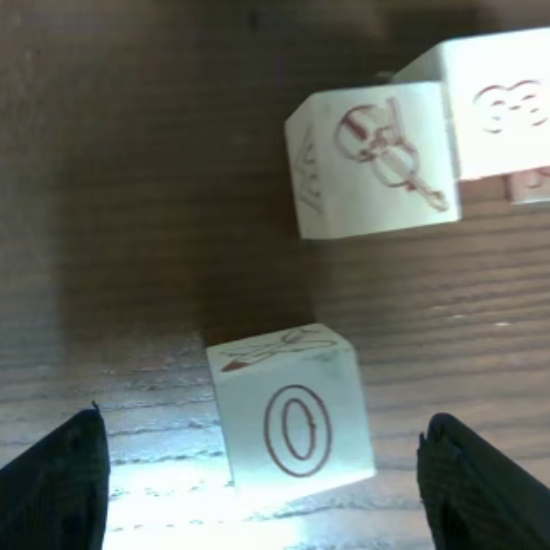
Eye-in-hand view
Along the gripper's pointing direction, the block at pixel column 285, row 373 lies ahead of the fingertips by 1.9 cm.
